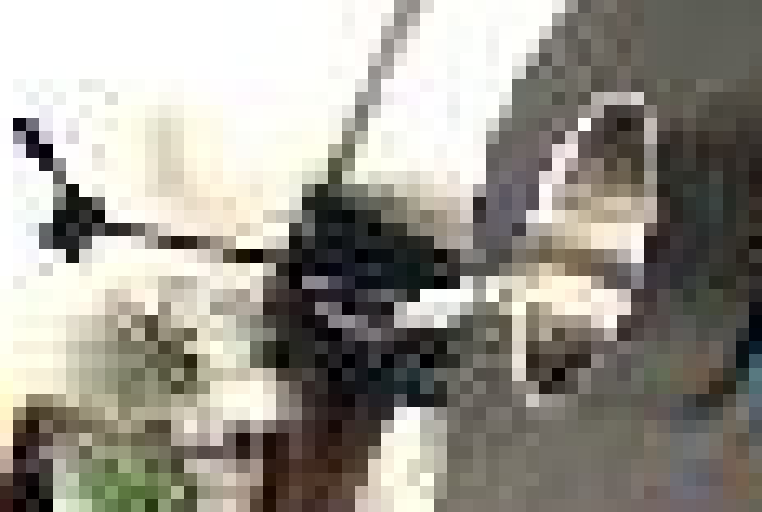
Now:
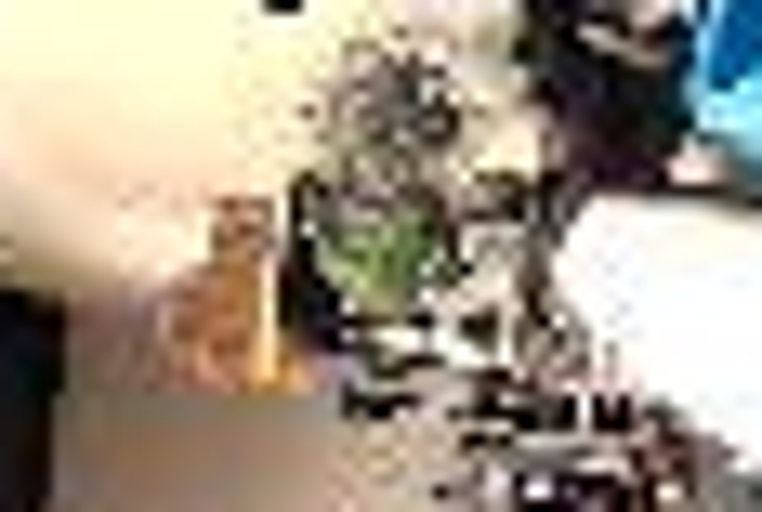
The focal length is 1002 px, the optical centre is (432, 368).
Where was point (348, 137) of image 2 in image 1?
[95, 374]
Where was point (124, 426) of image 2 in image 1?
out of view
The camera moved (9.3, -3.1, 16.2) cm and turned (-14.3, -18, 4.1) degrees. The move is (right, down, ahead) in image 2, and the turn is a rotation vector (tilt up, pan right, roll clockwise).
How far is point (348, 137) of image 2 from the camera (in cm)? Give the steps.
In image 1: (95, 374)
Lens distortion: too large to triangulate
Estimated depth: about 173.3 cm
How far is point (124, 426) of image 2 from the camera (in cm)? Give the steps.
In image 1: out of view, so can't triangulate
Estimated depth: about 645.5 cm
